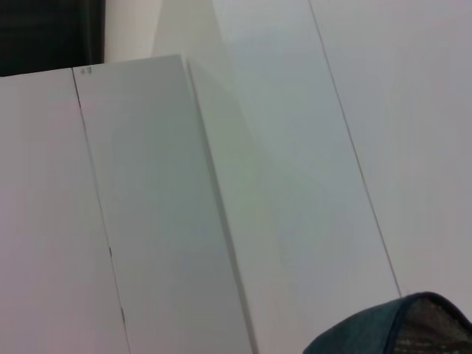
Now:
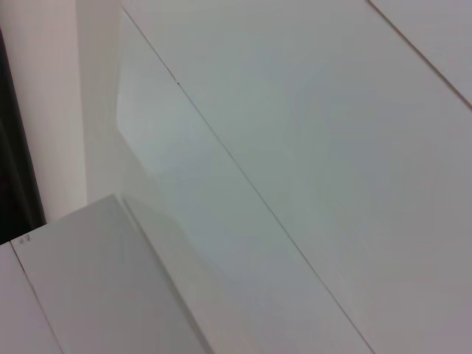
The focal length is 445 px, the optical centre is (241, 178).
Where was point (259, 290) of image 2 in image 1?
[298, 187]
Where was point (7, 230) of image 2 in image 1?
[65, 62]
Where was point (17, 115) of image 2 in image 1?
out of view
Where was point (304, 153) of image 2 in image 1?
[407, 57]
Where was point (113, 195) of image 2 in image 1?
[179, 55]
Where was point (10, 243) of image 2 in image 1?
[72, 69]
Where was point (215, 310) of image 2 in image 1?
[245, 194]
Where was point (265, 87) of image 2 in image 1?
out of view
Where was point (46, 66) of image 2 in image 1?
out of view
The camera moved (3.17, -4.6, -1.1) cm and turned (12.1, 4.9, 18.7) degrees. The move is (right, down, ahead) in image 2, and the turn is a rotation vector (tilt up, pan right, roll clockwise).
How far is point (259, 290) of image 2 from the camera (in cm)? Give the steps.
Match in image 1: (298, 187)
Lens distortion: small
Corrected for the turn = (298, 187) rotated by (-12.1, -4.9, -18.7) degrees = (276, 268)
Shift in y = 268 - 290 = -22 px
Pixels from centre = 268 - 178 = 90 px
Depth = (focal length · move down - pixels from centre · move ahead) / shift = (445 · (-4.6) - 90 · (-1.1)) / (-22) = (-2047 - (-99)) / (-22) = -1948 / (-22) = 88.5 cm
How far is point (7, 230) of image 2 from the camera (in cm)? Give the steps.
Match in image 1: (65, 62)
Lens distortion: small
Corrected for the turn = (65, 62) rotated by (-12.1, -4.9, -18.7) degrees = (10, 224)
Shift in y = 224 - 230 = -6 px, too small to triangulate
Depth by eye ≈ 417.8 cm
